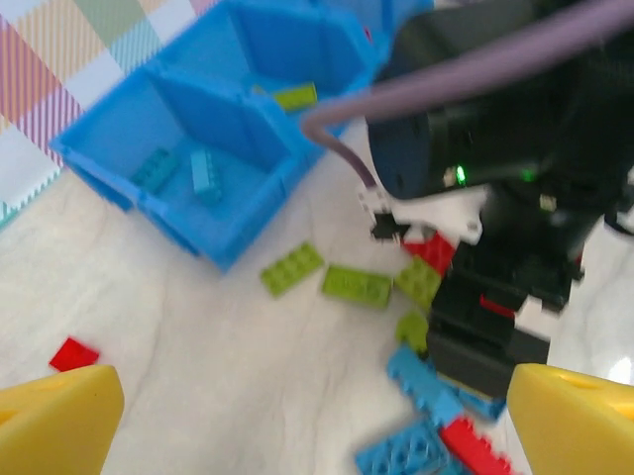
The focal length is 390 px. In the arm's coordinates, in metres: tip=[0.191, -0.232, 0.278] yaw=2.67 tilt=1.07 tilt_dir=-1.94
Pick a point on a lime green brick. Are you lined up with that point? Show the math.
Lime green brick: pixel (419, 281)
Spot straight below the gripper: (373, 466)
Error right in the picture ≈ 0.057 m
Error up in the picture ≈ 0.147 m
Picture right, in the arm's axes = (cos(yaw), sin(yaw)) = (cos(2.67), sin(2.67)) = (-0.891, 0.454)
Picture up, in the arm's axes = (-sin(yaw), cos(yaw)) = (-0.454, -0.891)
Move = error right · picture right + error up · picture up = 0.057 · (-0.891, 0.454) + 0.147 · (-0.454, -0.891) = (-0.118, -0.105) m
New position = tip + move = (0.191, -0.232) + (-0.118, -0.105) = (0.073, -0.337) m
Distance to move = √((-0.118)² + (-0.105)²) = 0.158 m
Lined up (within 0.02 m)? 0.158 ≥ 0.02, so no
